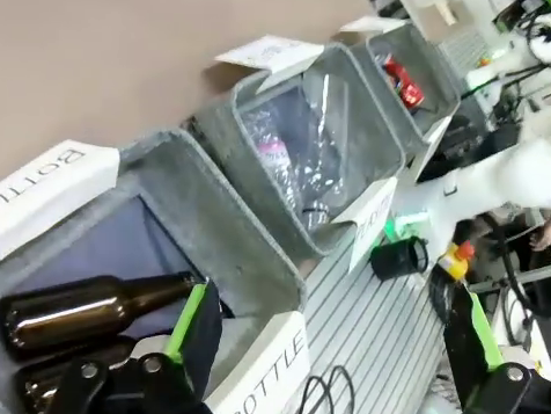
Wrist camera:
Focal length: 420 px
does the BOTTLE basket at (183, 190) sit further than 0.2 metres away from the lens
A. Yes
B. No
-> A
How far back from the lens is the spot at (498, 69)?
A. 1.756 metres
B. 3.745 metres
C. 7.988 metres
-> A
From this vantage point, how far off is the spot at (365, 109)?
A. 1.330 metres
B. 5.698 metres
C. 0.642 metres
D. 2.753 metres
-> C
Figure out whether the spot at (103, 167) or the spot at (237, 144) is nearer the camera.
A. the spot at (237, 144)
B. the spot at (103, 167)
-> B
